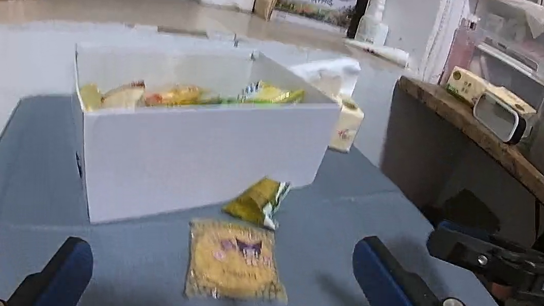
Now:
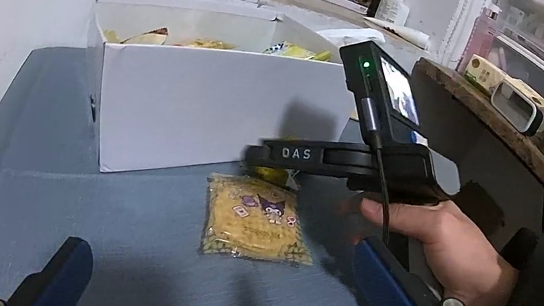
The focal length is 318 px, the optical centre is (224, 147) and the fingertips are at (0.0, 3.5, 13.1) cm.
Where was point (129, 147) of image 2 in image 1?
[116, 196]
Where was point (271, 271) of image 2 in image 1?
out of view
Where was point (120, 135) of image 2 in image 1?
[106, 187]
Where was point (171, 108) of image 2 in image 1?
[150, 164]
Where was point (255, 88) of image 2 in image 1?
[228, 139]
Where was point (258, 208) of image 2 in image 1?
[236, 251]
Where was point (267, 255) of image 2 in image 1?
[245, 294]
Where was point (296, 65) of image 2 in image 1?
[268, 114]
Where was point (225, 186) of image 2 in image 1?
[205, 231]
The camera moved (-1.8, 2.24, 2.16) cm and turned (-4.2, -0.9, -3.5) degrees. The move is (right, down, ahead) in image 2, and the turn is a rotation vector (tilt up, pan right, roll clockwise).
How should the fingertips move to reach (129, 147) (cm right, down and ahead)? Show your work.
Match in image 1: (116, 196)
Lens distortion: too large to triangulate
Depth by eye ≈ 26.5 cm
Right of the camera ≈ -8.2 cm
Down from the camera ≈ 0.0 cm
Offset = (right, down, depth) − fingertips = (-8.2, 0.0, 26.5) − (0.0, 3.5, 13.1) = (-8.2, -3.5, 13.4) cm
Between the fingers? no
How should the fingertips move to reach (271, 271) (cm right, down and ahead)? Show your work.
Match in image 1: out of view, so can't triangulate
Depth by eye ≈ 23.2 cm
Right of the camera ≈ 3.6 cm
Down from the camera ≈ 9.6 cm
Offset = (right, down, depth) − fingertips = (3.6, 9.6, 23.2) − (0.0, 3.5, 13.1) = (3.6, 6.1, 10.1) cm
Between the fingers? no
